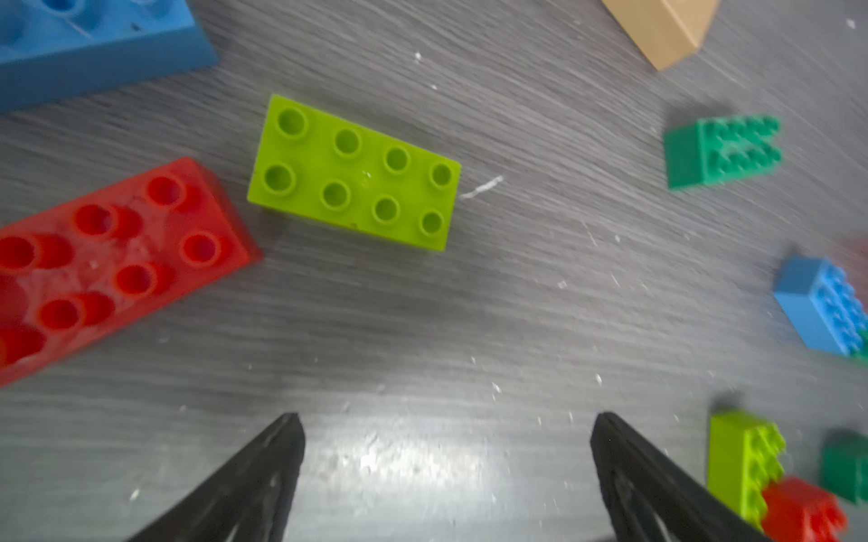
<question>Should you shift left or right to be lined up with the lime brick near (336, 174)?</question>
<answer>left</answer>
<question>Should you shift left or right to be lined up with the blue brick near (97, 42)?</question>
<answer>left</answer>
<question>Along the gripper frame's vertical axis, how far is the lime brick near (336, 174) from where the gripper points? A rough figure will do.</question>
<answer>7 cm up</answer>
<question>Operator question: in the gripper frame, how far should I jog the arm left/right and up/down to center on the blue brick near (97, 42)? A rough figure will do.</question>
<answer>9 cm to the left; 10 cm up</answer>
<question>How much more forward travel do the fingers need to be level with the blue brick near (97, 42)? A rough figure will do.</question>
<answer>3 cm</answer>
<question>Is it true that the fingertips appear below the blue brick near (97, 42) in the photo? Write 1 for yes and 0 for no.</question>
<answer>1</answer>
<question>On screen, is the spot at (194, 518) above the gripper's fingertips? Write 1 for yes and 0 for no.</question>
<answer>0</answer>
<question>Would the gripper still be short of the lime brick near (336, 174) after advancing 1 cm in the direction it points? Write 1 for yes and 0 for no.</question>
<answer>1</answer>
